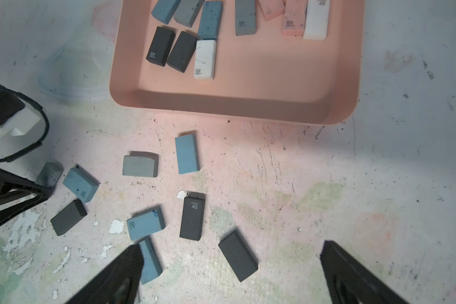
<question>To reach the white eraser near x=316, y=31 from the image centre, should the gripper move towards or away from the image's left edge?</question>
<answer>Away from</answer>
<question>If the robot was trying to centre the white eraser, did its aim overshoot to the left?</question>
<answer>Yes</answer>
